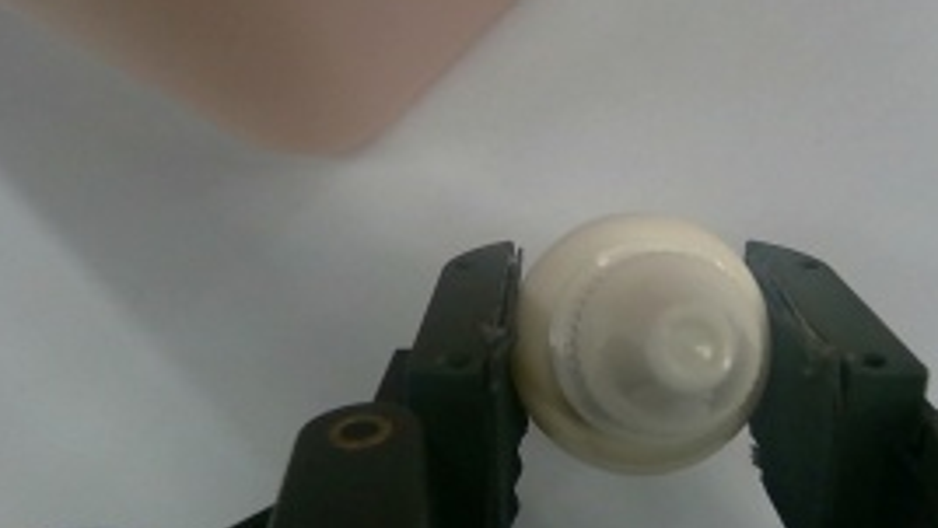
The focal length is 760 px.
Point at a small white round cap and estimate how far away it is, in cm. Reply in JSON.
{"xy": [642, 340], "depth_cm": 8.1}
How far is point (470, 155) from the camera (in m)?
0.147
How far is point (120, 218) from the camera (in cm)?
14.5
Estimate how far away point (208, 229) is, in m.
0.145
